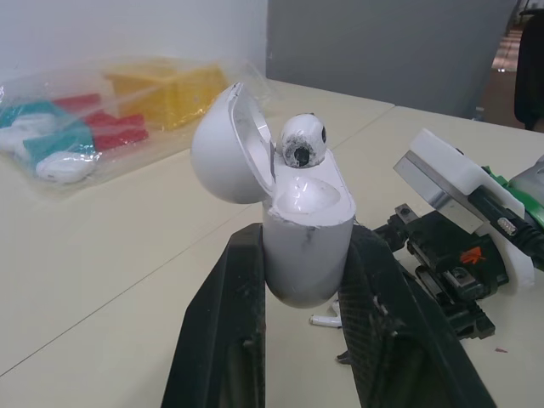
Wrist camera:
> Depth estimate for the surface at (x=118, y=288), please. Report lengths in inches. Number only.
9
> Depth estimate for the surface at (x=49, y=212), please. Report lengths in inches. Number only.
12
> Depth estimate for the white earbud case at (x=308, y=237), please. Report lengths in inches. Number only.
3
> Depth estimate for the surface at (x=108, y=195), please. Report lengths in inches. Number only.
13
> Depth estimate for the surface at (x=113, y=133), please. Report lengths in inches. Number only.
16
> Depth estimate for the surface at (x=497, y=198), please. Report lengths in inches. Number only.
5
